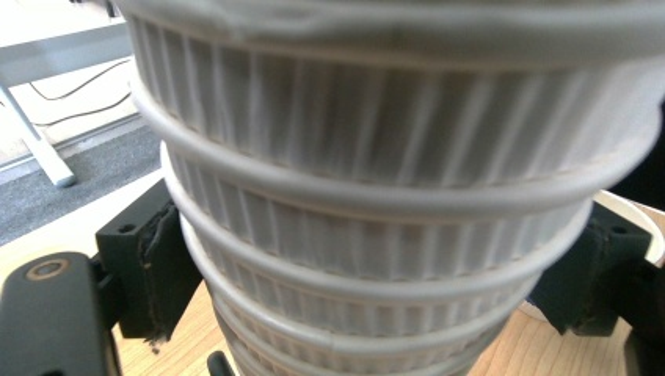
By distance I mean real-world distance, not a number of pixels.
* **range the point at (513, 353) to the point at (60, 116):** 2.048 m
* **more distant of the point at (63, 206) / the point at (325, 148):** the point at (63, 206)
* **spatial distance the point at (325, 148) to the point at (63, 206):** 1.507 m
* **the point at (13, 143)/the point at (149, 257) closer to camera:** the point at (149, 257)
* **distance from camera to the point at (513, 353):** 0.254 m
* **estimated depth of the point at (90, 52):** 1.431 m
